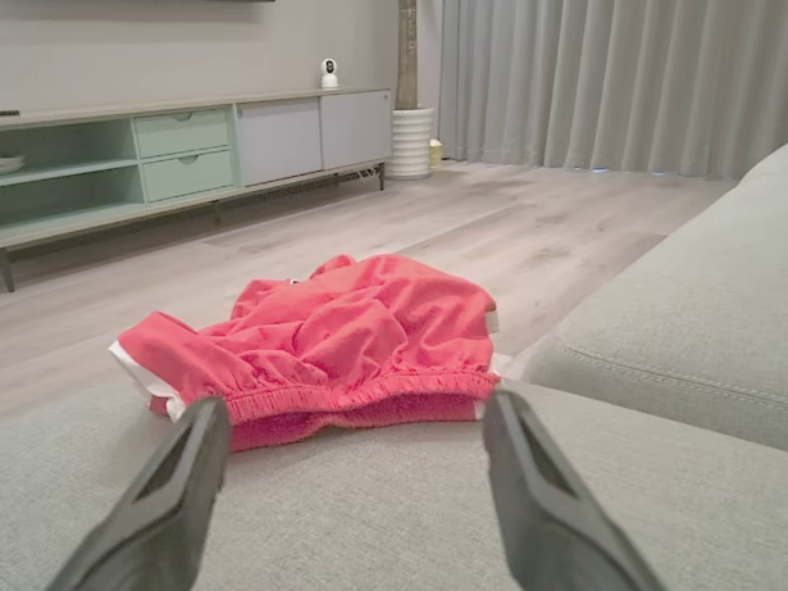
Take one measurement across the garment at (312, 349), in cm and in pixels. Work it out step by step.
Actual span ≈ 24.8 cm
Endpoints: (131, 373), (487, 327)
Apparent span = √((487 - 131)² + (373 - 327)²) = 359 px
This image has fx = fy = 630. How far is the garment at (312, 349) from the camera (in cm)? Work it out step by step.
Depth = focal length · actual span / apparent span = 630 · 24.8 / 359 = 43.5 cm
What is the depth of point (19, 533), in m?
0.330
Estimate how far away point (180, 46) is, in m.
2.592
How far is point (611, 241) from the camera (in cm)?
219.4
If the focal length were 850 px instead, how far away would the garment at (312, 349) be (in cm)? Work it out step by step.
Depth = focal length · actual span / apparent span = 850 · 24.8 / 359 = 58.7 cm
